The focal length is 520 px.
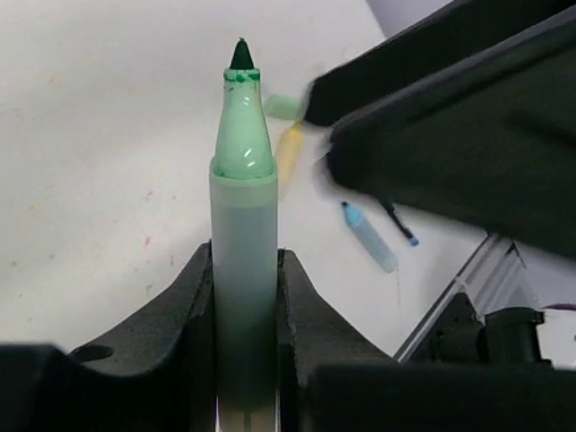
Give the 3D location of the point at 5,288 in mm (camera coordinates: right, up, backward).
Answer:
(-193, -50, -348)

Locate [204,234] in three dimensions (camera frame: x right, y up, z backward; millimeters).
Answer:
(-75, -16, -464)

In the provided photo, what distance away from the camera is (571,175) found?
0.313ft

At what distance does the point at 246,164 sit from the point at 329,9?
2.117 ft

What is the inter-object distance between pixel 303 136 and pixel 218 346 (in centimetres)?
48.0

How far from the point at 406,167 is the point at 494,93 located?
0.065 feet

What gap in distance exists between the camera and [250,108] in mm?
101

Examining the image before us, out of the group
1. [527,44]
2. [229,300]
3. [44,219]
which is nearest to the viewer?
[527,44]

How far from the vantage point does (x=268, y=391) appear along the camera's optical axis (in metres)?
0.12

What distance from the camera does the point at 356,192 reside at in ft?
0.32

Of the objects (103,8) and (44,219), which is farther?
(103,8)

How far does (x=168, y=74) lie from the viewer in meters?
0.48

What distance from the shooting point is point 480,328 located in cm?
59.2

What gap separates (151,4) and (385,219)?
362mm

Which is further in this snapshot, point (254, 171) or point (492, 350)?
point (492, 350)

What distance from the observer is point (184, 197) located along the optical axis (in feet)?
1.51

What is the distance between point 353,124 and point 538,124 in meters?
0.03

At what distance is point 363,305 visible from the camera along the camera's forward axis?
0.58 meters

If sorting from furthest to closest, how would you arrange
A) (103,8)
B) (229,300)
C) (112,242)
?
1. (103,8)
2. (112,242)
3. (229,300)

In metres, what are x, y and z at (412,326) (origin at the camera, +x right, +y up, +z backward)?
(0.148, -0.132, -0.625)

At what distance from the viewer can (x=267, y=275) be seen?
111 mm

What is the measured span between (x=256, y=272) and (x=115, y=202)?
1.101 ft

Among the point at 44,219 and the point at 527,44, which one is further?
the point at 44,219
